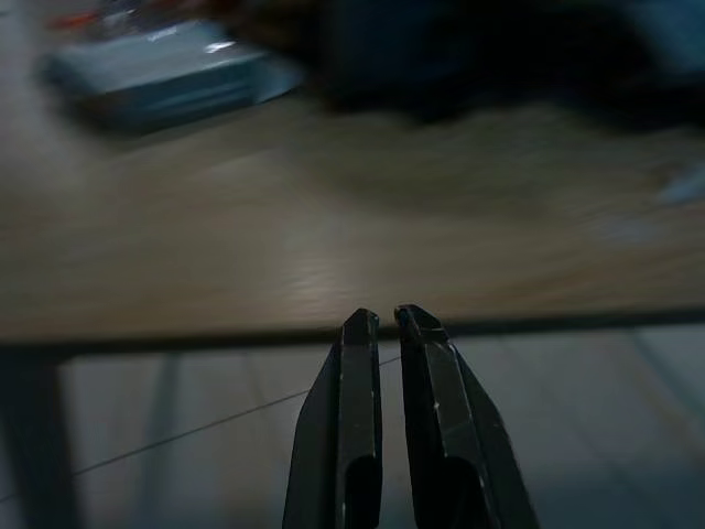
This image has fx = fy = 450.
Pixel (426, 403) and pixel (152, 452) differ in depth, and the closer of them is pixel (426, 403).
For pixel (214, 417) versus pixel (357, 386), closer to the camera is pixel (357, 386).
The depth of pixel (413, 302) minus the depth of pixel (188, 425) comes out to -672 millimeters.
